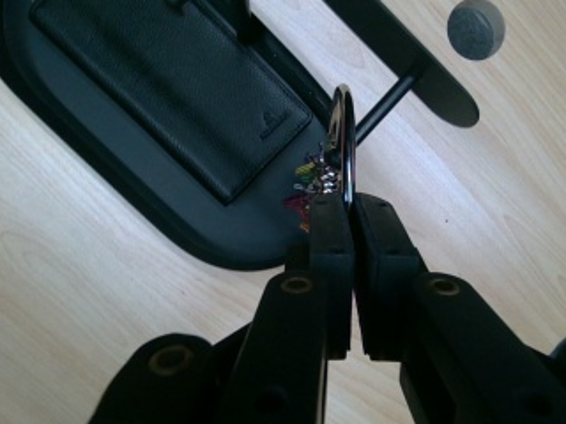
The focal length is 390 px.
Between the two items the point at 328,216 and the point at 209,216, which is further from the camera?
the point at 209,216

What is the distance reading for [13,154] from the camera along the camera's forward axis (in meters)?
0.303

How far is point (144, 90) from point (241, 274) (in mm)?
159

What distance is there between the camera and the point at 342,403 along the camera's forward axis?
0.323 m

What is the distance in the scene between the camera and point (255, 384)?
0.051m

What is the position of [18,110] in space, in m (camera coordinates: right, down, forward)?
(-0.194, -0.075, 0.300)

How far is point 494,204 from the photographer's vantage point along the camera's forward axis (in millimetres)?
311

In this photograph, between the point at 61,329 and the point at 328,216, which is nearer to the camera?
the point at 328,216

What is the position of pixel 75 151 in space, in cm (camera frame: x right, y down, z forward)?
(-15.5, -4.6, 30.3)

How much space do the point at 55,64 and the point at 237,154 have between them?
14.8 centimetres

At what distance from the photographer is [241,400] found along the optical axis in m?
0.048

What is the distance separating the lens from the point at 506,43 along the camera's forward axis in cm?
29.9

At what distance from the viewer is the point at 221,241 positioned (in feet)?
1.012

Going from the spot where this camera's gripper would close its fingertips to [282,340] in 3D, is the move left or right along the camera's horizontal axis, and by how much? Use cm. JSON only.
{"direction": "left", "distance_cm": 1.9}

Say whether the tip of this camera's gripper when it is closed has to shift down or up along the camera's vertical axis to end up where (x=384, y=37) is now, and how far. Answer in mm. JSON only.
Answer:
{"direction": "up", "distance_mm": 62}

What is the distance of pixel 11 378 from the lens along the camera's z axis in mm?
317

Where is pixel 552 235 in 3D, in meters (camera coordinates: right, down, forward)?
(0.235, 0.021, 0.314)

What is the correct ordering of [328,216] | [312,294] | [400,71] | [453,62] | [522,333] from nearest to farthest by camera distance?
[312,294], [328,216], [400,71], [453,62], [522,333]

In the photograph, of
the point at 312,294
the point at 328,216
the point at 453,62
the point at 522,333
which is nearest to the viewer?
the point at 312,294

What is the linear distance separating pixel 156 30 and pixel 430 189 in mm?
247

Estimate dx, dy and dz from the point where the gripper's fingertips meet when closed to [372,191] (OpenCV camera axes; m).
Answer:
(0.055, -0.023, 0.197)

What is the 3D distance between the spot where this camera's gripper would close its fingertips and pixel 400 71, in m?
0.061

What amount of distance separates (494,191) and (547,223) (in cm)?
5.7

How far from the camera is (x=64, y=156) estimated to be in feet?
0.994

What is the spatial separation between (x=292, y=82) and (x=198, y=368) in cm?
27.1

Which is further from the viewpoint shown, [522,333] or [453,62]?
[522,333]

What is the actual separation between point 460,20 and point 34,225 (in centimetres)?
37.0
